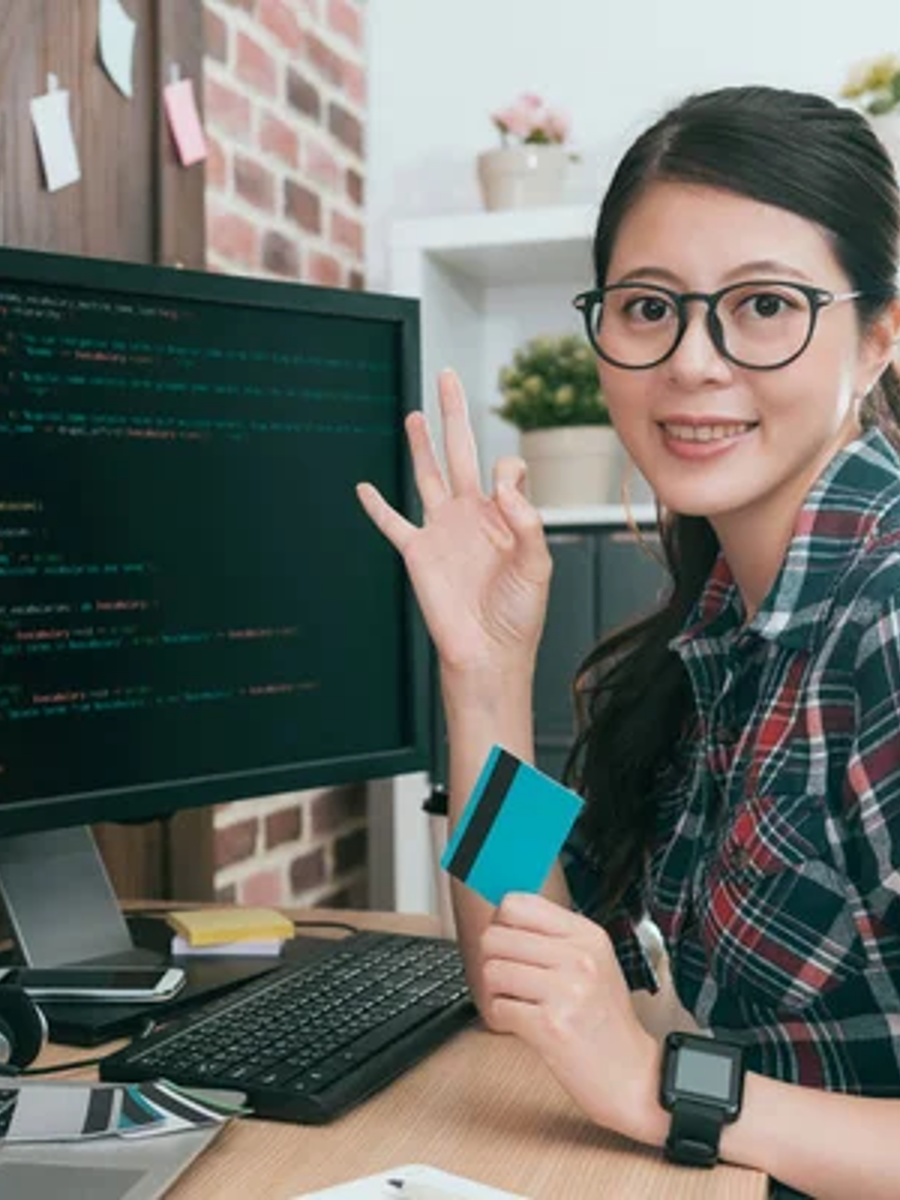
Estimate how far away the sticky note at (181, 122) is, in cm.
193.1
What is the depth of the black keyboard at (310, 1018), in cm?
107.1
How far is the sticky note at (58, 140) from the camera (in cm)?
165.3
